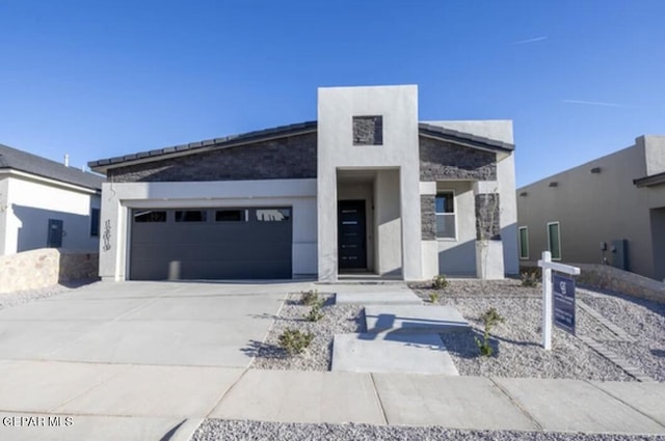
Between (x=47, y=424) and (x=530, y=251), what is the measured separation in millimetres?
20448

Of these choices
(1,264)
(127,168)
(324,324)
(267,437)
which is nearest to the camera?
(267,437)

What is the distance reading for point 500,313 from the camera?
22.3 feet

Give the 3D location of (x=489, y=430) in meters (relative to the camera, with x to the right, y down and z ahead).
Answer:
(1.50, 2.00, 3.41)

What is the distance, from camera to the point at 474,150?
11133 mm

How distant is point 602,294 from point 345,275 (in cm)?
668

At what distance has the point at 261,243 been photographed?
11.4m

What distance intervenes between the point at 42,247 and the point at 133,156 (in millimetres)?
7276

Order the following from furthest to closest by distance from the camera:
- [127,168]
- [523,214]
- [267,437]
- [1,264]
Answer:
[523,214] → [127,168] → [1,264] → [267,437]

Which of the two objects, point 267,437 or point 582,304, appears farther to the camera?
point 582,304

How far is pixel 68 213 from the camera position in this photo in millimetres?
16000

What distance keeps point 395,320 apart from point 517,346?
1.96 m

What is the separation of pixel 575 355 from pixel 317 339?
3.91 metres

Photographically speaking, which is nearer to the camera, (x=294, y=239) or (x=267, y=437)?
(x=267, y=437)

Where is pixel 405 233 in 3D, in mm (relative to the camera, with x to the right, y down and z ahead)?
(2038, 376, 9953)

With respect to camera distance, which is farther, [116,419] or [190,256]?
[190,256]

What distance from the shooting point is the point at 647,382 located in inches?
182

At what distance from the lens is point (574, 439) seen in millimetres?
3260

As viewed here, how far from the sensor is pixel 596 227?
14.2 metres

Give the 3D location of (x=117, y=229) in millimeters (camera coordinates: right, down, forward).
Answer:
(-6845, 298, 11414)

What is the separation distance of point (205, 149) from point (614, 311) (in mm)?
11349

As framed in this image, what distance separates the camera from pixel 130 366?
5031 mm

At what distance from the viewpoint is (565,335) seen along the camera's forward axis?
6.00 metres
